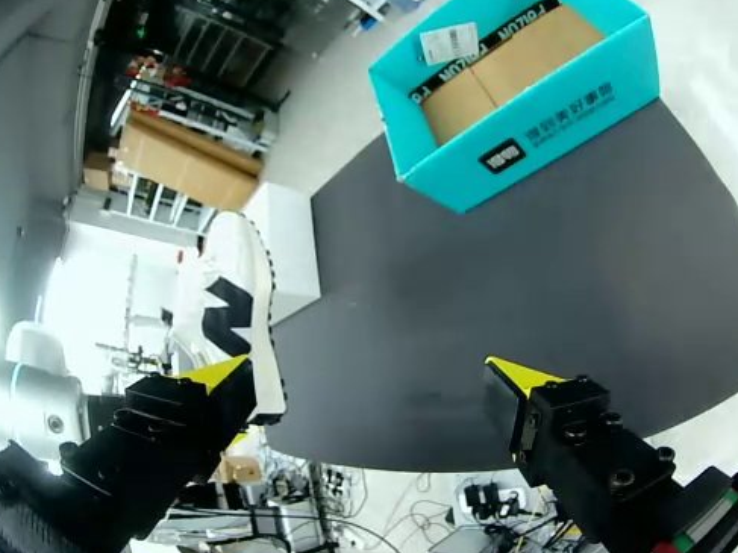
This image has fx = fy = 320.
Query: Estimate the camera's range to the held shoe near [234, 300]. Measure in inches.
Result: 14.1 inches
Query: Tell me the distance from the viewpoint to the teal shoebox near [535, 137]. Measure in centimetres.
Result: 34.3 centimetres
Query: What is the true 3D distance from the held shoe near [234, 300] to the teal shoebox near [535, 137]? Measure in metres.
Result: 0.428 metres
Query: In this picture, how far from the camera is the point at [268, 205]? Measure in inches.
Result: 29.9 inches
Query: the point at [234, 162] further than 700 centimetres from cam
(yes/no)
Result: no
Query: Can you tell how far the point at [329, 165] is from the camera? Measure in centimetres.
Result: 233.1 centimetres
